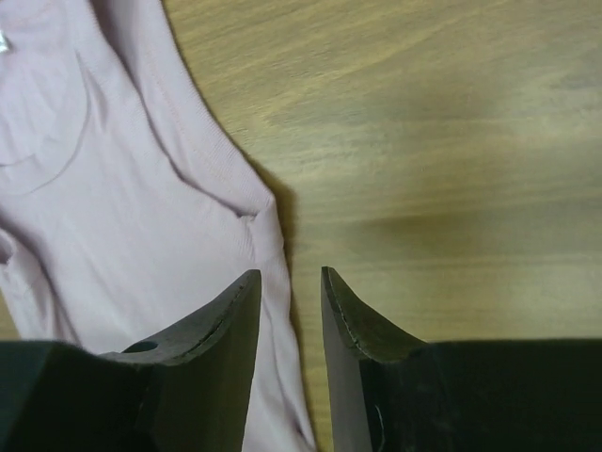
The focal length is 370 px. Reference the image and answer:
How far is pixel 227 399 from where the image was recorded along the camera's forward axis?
86mm

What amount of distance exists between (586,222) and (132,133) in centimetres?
25.4

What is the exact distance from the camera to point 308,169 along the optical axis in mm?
198

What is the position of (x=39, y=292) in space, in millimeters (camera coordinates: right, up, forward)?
(-226, -54, 315)

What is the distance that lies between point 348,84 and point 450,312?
0.123 metres

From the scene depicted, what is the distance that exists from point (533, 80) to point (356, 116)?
75mm

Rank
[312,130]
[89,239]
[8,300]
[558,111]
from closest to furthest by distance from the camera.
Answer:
[558,111]
[312,130]
[89,239]
[8,300]

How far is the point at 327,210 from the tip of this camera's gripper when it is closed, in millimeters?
61

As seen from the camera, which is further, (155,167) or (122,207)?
(122,207)

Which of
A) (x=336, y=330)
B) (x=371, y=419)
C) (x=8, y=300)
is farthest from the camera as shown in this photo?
(x=8, y=300)

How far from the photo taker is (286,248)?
8.53 inches

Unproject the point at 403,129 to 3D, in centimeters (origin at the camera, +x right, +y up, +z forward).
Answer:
(4.7, 4.6, 17.3)

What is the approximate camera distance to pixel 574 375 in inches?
1.25

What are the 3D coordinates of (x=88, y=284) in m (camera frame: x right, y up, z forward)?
(-0.176, -0.046, 0.302)

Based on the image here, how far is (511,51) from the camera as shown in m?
0.149

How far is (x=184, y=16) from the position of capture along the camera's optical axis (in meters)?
0.205

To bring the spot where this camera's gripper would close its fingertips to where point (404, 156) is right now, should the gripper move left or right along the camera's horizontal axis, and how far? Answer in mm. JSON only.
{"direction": "right", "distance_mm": 54}

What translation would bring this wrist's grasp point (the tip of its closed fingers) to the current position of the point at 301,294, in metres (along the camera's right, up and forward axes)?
(0.004, -0.019, 0.071)

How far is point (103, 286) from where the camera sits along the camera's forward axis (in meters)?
0.295

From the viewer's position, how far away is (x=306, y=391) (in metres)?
0.238

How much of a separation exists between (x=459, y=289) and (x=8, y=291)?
1.240 feet

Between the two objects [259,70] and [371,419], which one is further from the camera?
[259,70]

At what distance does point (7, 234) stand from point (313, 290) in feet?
0.912

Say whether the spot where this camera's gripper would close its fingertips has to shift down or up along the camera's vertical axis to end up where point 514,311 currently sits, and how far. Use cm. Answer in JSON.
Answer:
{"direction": "down", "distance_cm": 2.0}

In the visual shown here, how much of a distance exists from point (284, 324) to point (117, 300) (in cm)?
15.0

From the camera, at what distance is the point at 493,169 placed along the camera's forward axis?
162 mm

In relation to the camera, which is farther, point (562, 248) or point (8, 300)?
point (8, 300)
